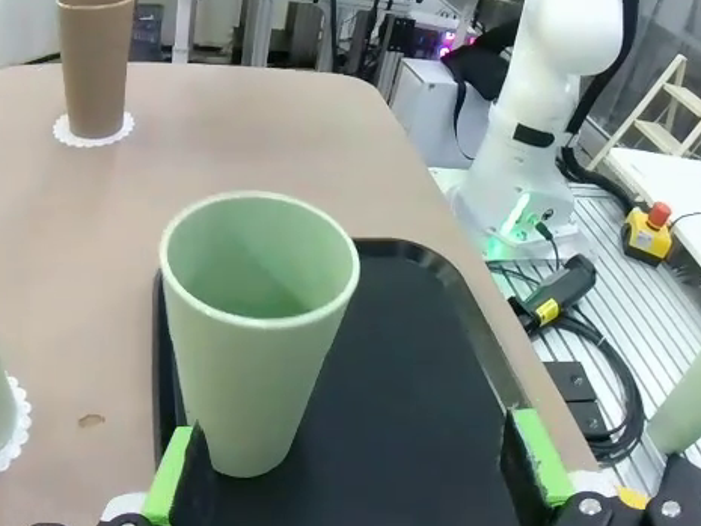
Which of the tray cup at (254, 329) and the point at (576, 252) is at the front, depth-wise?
The tray cup at (254, 329).

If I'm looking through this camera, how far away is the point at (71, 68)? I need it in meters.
Around 0.485 meters.

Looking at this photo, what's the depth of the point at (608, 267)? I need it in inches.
Around 32.3 inches.

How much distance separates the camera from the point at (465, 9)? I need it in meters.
Around 2.194 meters.

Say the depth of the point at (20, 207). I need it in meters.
Around 0.451 meters.

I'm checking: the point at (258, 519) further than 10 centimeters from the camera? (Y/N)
Y.

